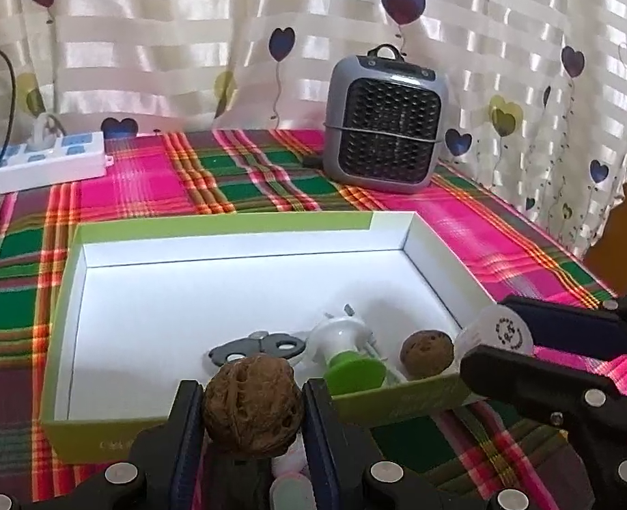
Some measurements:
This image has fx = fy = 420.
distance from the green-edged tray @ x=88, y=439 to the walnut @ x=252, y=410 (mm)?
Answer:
86 millimeters
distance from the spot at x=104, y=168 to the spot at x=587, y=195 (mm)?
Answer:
914 millimeters
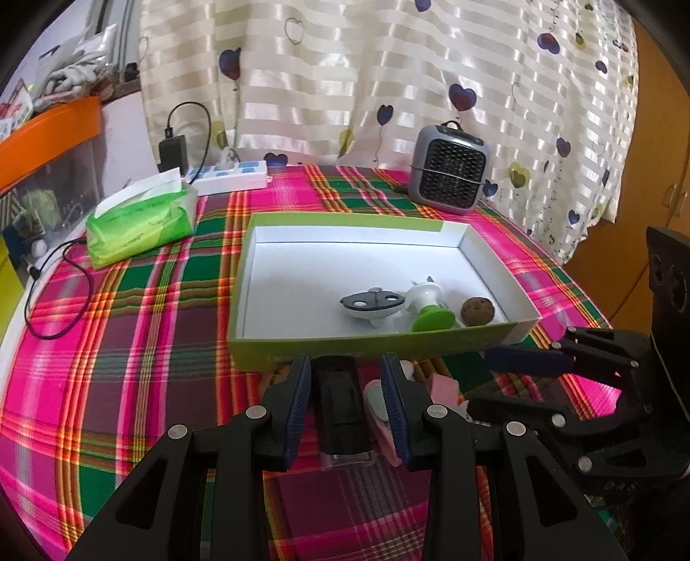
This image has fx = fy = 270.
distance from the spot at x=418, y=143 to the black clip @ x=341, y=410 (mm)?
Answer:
369 millimeters
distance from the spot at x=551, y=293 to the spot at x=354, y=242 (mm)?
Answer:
270 millimeters
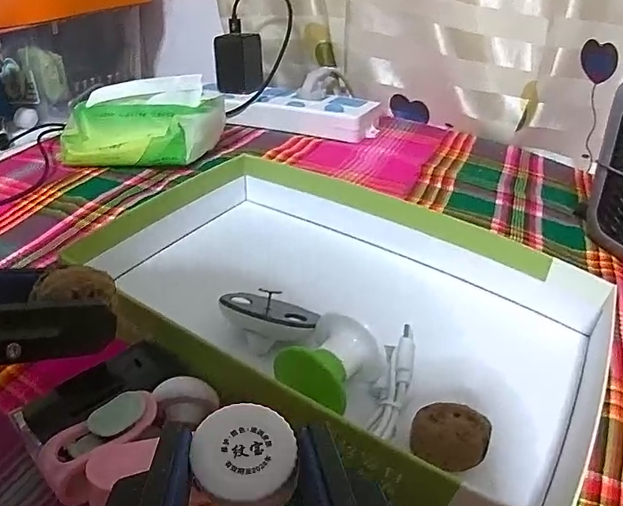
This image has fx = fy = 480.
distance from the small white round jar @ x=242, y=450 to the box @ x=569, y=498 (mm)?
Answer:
104 millimeters
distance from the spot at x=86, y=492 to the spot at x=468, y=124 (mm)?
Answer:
499 millimeters
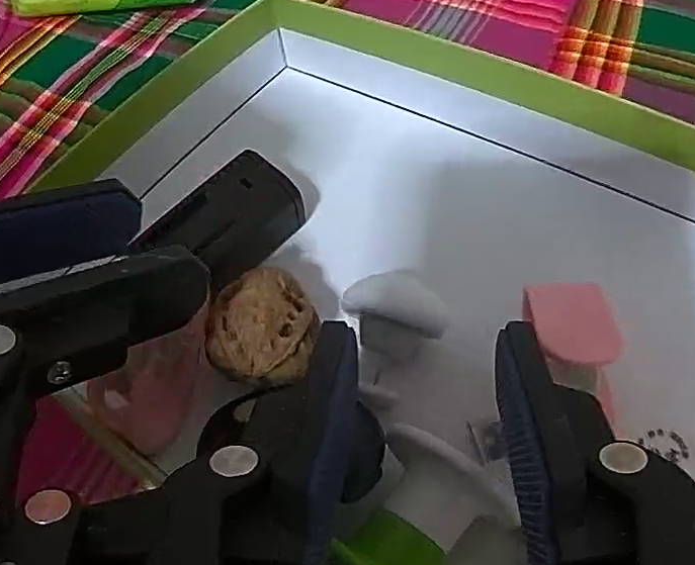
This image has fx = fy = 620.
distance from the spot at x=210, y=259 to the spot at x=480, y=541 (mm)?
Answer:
98 millimeters
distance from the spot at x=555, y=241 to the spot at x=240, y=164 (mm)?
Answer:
96 millimeters
